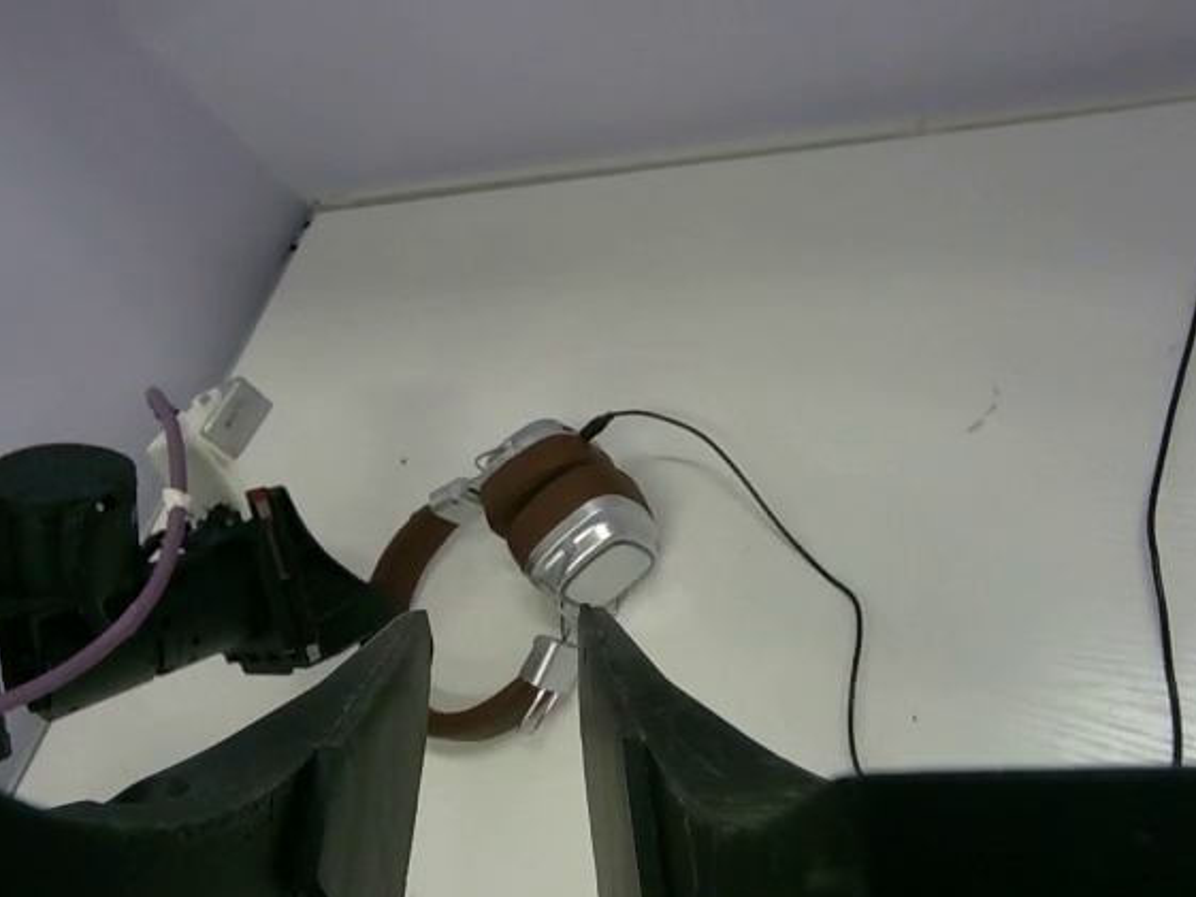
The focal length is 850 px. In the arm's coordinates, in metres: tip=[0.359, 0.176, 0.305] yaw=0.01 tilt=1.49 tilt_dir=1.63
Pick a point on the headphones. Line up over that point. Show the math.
Headphones: pixel (574, 520)
Where the gripper would land: (866, 884)
Gap right in the image ≈ -0.087 m
Gap up in the image ≈ 0.167 m
Image right, in the arm's axes = (cos(yaw), sin(yaw)) = (cos(0.01), sin(0.01)) = (1.000, 0.010)
Image up, in the arm's axes = (-sin(yaw), cos(yaw)) = (-0.010, 1.000)
Move = gap right × image right + gap up × image up = -0.087 × (1.000, 0.010) + 0.167 × (-0.010, 1.000) = (-0.089, 0.166) m
Target = tip + move = (0.359, 0.176) + (-0.089, 0.166) = (0.270, 0.342) m
Distance to move = √((-0.089)² + 0.166²) = 0.188 m
Already lined up (within 0.02 m)? 0.188 ≥ 0.02, so no
